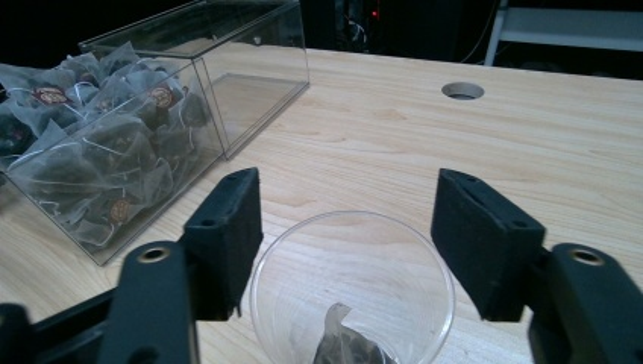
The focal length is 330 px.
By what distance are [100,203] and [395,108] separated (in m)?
0.309

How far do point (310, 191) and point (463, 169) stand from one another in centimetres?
14.0

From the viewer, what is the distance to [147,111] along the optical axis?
0.252 meters

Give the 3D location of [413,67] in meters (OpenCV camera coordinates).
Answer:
(0.134, -0.166, 0.478)

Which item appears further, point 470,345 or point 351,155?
point 351,155

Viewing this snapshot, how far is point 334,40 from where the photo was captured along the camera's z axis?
5.118 feet

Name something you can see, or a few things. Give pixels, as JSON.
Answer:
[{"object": "thin clear plastic cup", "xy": [352, 291]}]

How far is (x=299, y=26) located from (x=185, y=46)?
0.156m

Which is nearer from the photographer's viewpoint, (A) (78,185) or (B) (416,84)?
(A) (78,185)

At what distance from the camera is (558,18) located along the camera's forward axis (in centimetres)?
155.3

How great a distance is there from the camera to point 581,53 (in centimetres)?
176.1

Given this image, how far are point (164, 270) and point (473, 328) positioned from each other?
0.188m

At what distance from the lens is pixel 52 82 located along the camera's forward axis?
28.1 cm

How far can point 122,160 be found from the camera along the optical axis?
0.798 feet

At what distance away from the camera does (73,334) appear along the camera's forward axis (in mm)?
62

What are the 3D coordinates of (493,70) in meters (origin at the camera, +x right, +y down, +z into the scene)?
(0.236, -0.152, 0.449)

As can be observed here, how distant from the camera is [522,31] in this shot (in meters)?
1.518

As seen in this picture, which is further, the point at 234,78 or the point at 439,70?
the point at 439,70
